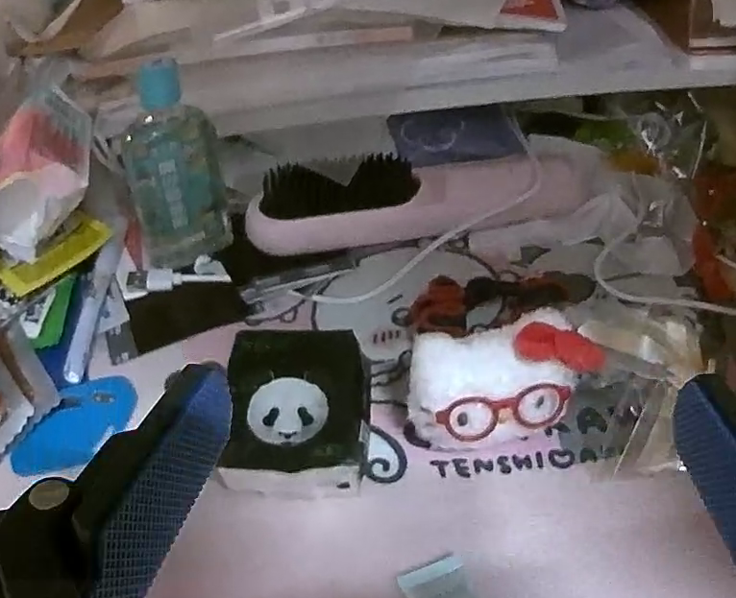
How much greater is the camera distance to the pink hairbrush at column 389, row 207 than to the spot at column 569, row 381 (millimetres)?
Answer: 90
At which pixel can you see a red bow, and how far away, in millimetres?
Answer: column 547, row 341, 211 mm
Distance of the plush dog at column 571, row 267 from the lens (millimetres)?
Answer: plush dog not visible
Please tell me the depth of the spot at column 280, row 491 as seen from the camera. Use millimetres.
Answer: 218
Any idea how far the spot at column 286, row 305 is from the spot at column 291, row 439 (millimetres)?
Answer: 90
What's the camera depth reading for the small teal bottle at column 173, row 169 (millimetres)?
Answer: 295
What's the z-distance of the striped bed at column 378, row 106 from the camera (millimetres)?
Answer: striped bed not visible
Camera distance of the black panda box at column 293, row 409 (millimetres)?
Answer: 235
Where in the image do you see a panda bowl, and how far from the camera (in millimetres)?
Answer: not in view
